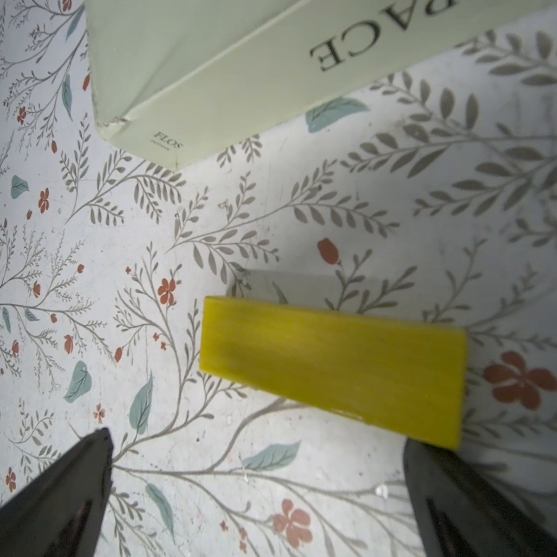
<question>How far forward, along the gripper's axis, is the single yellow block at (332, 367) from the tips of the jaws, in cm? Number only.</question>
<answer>1.2</answer>
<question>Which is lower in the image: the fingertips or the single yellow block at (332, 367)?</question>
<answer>the fingertips</answer>
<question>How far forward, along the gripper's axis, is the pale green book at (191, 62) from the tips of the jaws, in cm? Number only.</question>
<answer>5.3</answer>
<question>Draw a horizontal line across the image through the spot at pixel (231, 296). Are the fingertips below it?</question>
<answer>yes</answer>
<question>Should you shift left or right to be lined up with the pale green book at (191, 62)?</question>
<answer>left</answer>
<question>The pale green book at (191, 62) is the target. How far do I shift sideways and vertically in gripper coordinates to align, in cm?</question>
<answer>left: 2.3; up: 9.9</answer>
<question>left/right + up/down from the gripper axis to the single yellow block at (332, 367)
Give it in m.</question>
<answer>right: 0.021; up: 0.020</answer>
